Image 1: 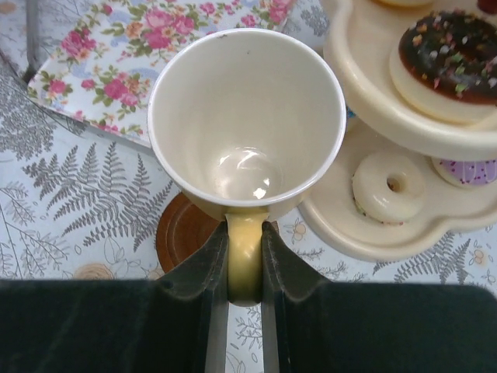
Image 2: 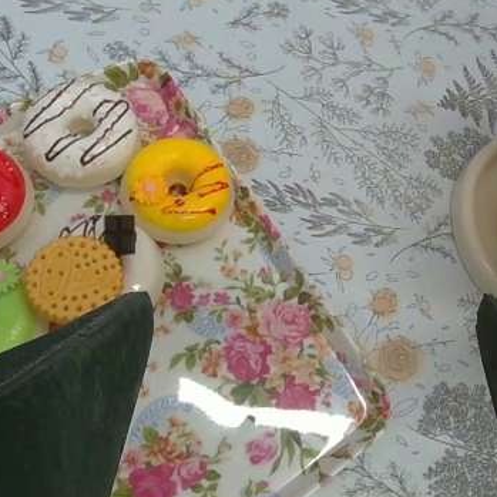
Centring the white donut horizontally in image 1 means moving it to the left.
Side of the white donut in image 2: left.
